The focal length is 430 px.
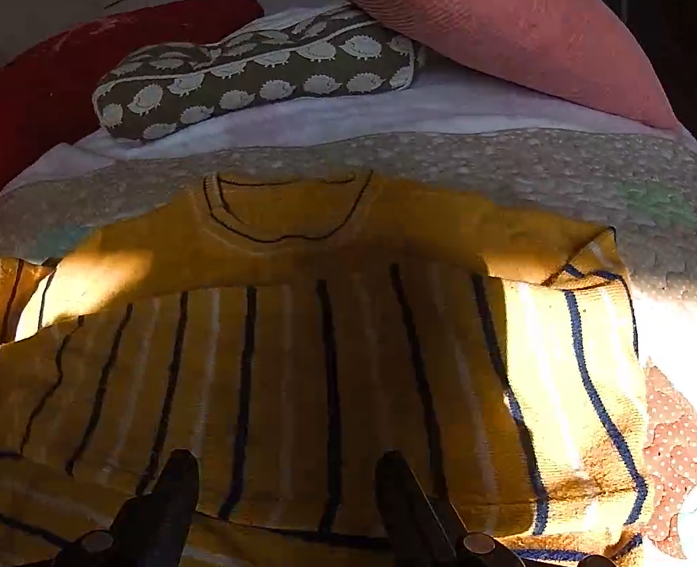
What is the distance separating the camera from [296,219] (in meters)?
0.29

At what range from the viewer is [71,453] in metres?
0.18

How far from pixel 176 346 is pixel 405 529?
0.19 metres

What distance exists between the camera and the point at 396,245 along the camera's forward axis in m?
0.26

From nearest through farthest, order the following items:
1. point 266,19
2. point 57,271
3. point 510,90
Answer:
point 57,271, point 510,90, point 266,19

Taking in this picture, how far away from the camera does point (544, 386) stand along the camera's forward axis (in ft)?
0.59

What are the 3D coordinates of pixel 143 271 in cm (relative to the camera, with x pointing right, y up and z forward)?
(-14.5, 1.2, 28.2)

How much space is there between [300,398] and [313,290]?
0.07 m

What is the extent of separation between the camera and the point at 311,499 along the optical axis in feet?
0.54

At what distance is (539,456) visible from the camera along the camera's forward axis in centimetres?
15.8

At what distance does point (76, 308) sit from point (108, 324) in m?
0.05

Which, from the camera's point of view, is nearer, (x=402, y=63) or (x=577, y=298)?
(x=577, y=298)

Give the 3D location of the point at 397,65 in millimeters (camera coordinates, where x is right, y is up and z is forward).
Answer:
(66, 260, 463)

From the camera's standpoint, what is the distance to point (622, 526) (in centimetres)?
13.7

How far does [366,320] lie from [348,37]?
374 mm

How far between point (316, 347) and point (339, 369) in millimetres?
20

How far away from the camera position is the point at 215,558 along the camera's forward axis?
14.7 cm

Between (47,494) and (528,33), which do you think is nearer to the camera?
(47,494)

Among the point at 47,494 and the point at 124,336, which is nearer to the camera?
the point at 47,494

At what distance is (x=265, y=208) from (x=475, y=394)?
197mm

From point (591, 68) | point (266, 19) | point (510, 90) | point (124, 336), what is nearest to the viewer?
point (124, 336)

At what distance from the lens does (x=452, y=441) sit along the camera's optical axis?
16.9 cm

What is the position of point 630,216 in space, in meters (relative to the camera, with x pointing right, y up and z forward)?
(0.217, 0.058, 0.273)
